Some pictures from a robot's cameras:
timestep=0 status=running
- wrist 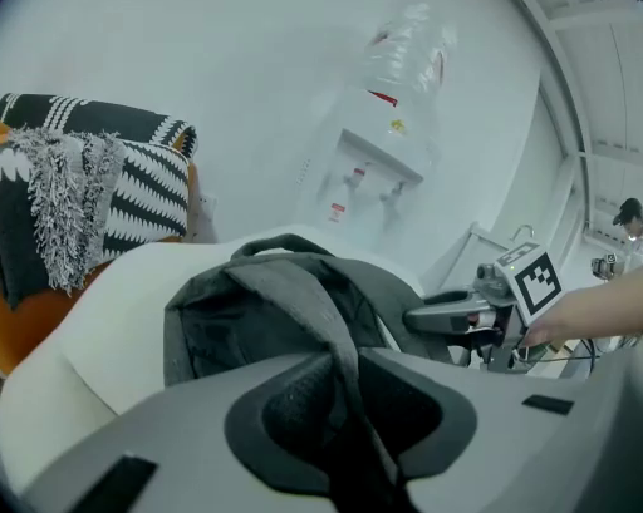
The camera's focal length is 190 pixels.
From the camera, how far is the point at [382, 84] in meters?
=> 0.366
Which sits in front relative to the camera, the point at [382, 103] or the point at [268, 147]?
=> point at [382, 103]
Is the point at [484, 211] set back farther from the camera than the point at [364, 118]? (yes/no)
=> Yes.
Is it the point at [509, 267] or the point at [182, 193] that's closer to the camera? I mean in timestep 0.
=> point at [509, 267]
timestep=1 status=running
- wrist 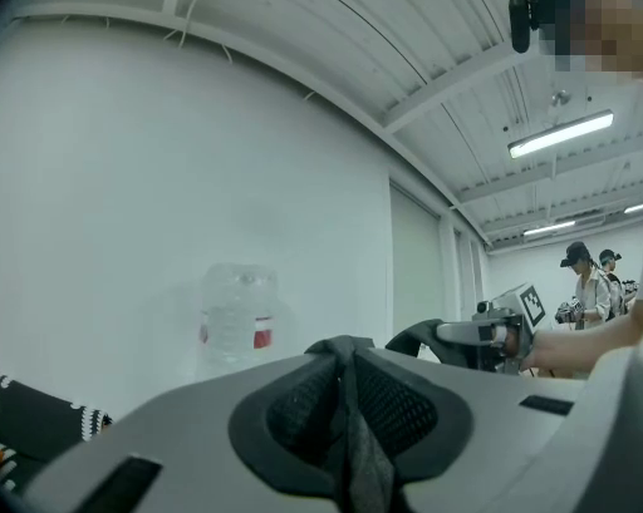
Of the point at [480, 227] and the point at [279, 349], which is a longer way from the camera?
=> point at [480, 227]
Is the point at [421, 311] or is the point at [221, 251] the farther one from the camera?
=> point at [421, 311]
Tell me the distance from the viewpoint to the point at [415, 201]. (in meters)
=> 2.249
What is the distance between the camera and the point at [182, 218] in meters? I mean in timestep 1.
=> 0.725
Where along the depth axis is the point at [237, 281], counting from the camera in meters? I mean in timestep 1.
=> 0.578
